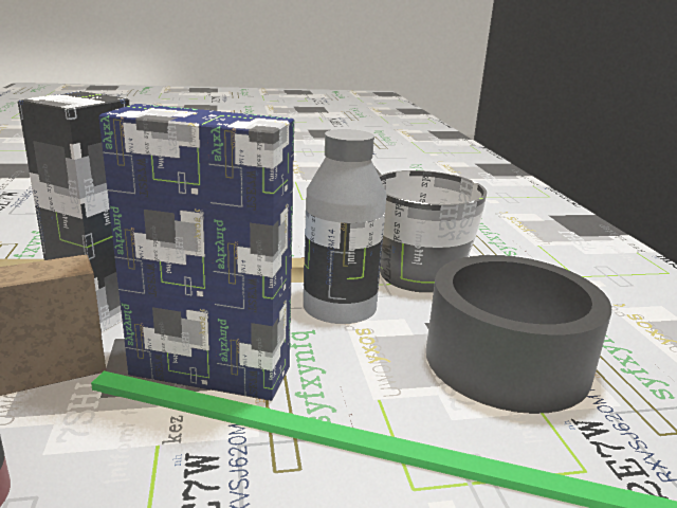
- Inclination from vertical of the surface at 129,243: 0 deg
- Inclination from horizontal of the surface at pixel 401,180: 87 deg
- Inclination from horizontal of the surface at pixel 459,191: 86 deg
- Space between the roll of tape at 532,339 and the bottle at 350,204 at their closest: 4.3cm
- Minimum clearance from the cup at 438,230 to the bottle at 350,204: 1.5cm
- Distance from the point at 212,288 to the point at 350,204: 10.3cm
